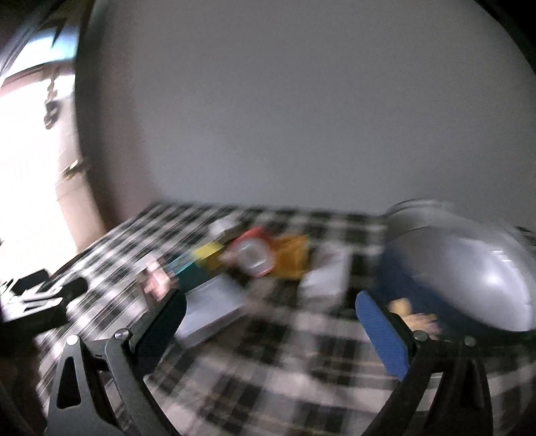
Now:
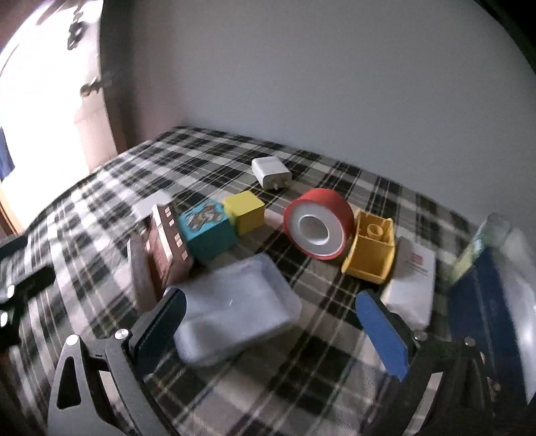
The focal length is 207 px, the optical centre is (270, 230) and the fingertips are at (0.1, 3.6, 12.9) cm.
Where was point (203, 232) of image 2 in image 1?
[185, 268]
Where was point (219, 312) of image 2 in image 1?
[197, 309]
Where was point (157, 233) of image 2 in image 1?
[153, 277]
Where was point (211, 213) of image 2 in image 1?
[188, 257]
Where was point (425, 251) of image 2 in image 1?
[343, 248]
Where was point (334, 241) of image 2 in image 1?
[267, 260]
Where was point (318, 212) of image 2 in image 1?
[250, 244]
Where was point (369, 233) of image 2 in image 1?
[287, 246]
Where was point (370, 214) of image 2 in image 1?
[295, 236]
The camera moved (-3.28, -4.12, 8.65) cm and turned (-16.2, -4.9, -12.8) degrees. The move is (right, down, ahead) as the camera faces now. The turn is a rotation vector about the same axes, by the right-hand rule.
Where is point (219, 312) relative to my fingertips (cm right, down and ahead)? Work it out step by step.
Same point in image 1: (197, 309)
Lens distortion: noticeable, but triangulation still works here
With the camera's turn undone = (197, 309) rotated by (16.2, 4.9, 12.8) degrees = (211, 232)
Disparity in y = 232 - 312 = -80 px
Pixels from centre = 232 - 230 = 2 px
Depth = (focal length · move down - pixels from centre · move ahead) / disparity = (207 · (-4.12) - 2 · 8.65) / (-80) = (-852.84 - 17.3) / (-80) = -870.14 / (-80) = 10.9 cm
Right of the camera ≈ -2.9 cm
Down from the camera ≈ 4.7 cm
Offset = (right, down, depth) - fingertips = (-2.9, 4.7, 10.9) - (0.1, 3.6, 12.9) = (-3.0, 1.1, -2.0) cm
Is that point where the fingertips would close? maybe
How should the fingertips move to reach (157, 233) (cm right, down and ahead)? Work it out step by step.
Same point in image 1: (153, 277)
Lens distortion: too large to triangulate
Estimated depth ≈ 14.2 cm
Right of the camera ≈ -8.7 cm
Down from the camera ≈ 0.2 cm
Offset = (right, down, depth) - fingertips = (-8.7, 0.2, 14.2) - (0.1, 3.6, 12.9) = (-8.8, -3.4, 1.3) cm
Is that point where the fingertips would close? no
